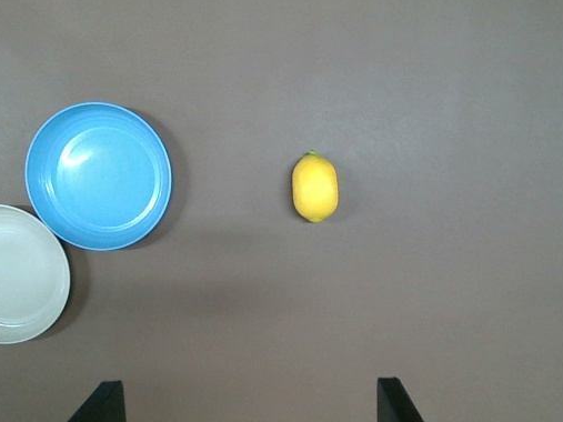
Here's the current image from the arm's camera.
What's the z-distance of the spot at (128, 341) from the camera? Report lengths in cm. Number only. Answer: 60.9
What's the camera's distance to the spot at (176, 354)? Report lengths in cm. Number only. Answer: 60.9
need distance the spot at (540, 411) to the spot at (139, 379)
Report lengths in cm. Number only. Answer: 58.2
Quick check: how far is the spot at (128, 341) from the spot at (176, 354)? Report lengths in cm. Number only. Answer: 7.1
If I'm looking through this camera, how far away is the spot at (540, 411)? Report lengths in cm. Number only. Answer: 60.4
